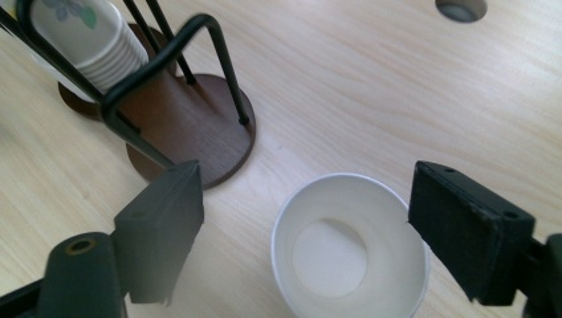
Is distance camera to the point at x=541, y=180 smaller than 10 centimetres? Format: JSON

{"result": false}

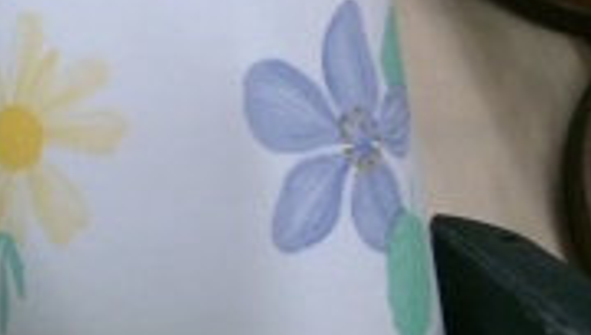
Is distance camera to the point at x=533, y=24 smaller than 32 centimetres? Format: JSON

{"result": true}

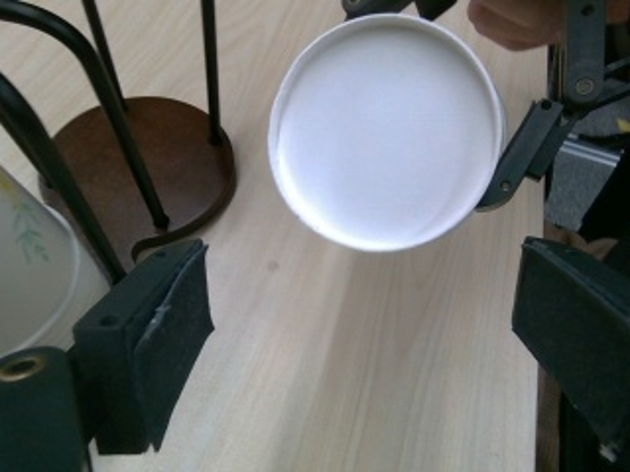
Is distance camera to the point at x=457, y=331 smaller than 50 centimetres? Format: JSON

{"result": true}

